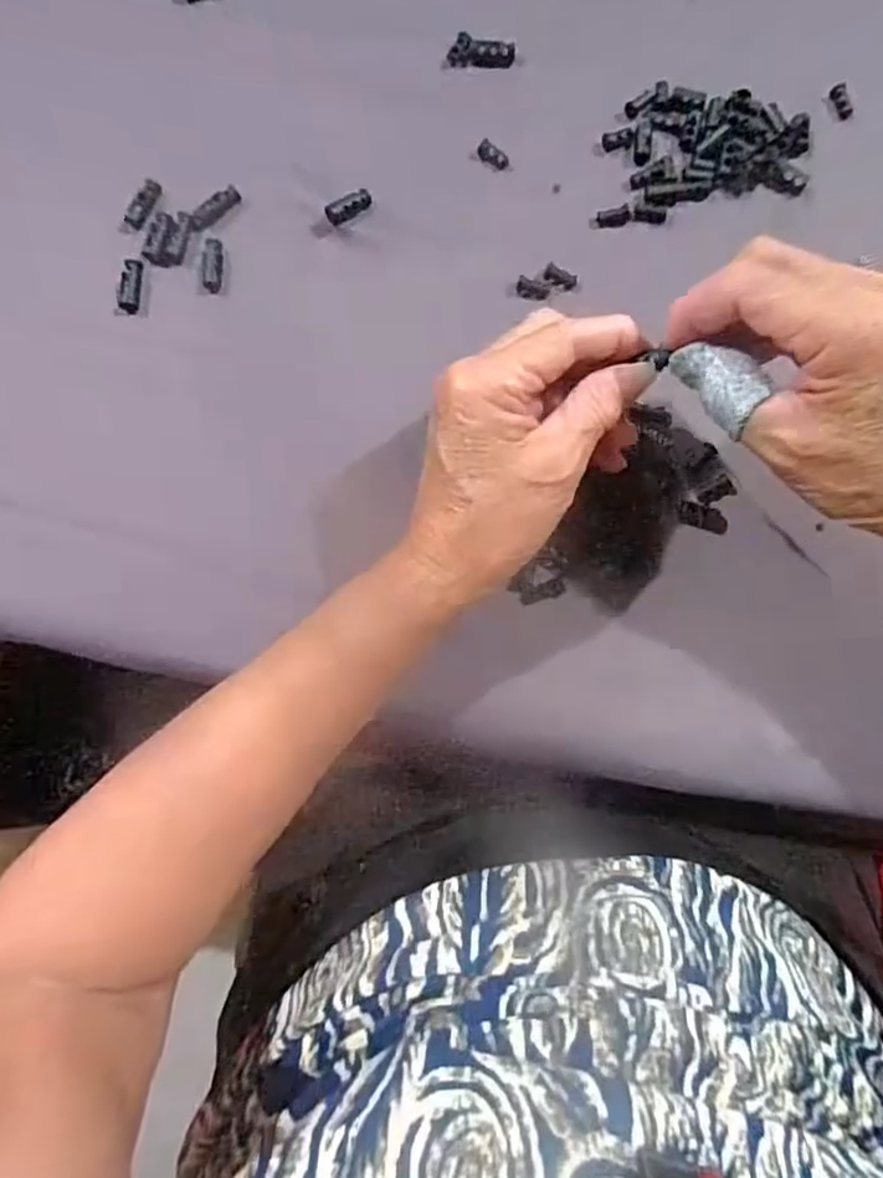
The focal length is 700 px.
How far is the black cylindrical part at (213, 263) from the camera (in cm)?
35.0
